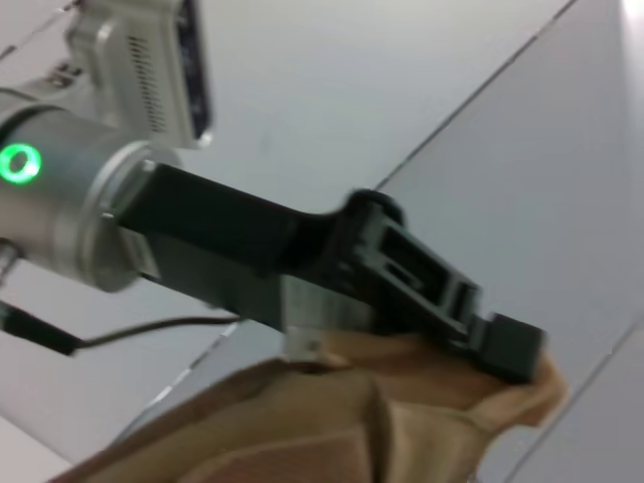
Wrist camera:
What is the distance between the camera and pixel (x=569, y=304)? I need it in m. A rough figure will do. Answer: 0.59 m, roughly.
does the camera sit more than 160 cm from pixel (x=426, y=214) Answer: No
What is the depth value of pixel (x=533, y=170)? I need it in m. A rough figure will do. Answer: Roughly 0.73 m.
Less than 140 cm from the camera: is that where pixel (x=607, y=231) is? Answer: Yes
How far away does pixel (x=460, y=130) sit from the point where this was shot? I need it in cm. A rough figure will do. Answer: 84 cm or so.
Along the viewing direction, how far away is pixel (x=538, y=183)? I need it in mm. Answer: Roughly 711 mm from the viewpoint.
